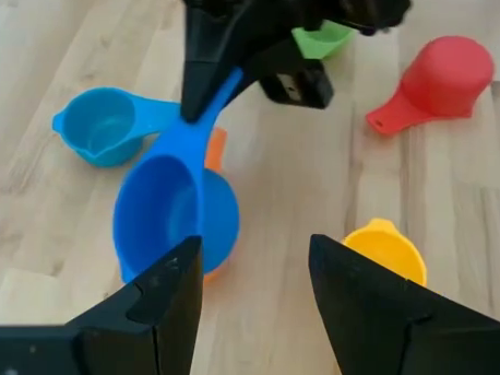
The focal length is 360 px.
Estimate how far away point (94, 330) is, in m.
0.04
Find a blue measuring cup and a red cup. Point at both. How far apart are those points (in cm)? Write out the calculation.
Blue measuring cup: at (108, 118), depth ≈ 35.3 cm
Red cup: at (448, 75), depth ≈ 32.8 cm
Offset in the image plane ≈ 32.7 cm
Depth offset = 35.3 − 32.8 = 2.5 cm
Straight-line distance = √(offset in the image plane² + depth offset²) = √(32.7² + 2.5²) = 32.8 cm
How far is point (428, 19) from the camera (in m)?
0.42
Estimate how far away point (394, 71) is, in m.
0.39
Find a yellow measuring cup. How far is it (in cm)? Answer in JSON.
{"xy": [378, 241], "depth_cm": 27.9}
